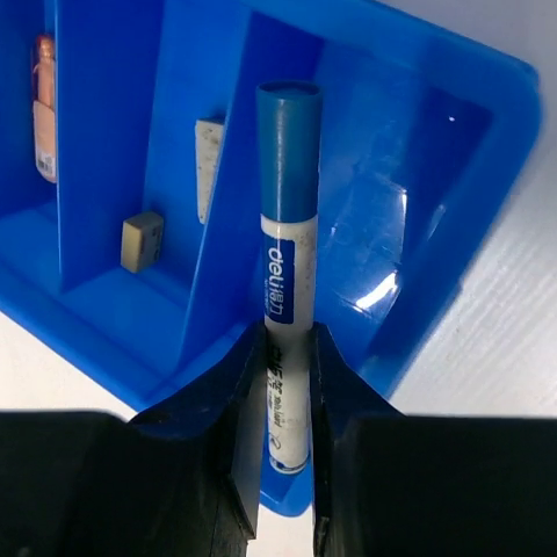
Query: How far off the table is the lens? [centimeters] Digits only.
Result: 19.9
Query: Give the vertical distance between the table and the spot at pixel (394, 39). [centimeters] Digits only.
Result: 8.3
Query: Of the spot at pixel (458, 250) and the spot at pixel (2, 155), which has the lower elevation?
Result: spot at pixel (2, 155)
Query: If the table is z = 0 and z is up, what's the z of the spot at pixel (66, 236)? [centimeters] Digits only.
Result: 5.9
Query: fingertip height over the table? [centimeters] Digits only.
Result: 9.0
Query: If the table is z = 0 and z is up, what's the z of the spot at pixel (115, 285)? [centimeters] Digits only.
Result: 3.7
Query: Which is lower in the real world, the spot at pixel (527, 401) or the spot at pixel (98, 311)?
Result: spot at pixel (527, 401)
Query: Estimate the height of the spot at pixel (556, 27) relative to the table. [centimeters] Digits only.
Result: 0.0
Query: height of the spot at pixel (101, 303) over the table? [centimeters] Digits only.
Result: 5.3
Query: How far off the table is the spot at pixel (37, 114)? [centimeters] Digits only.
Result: 1.8
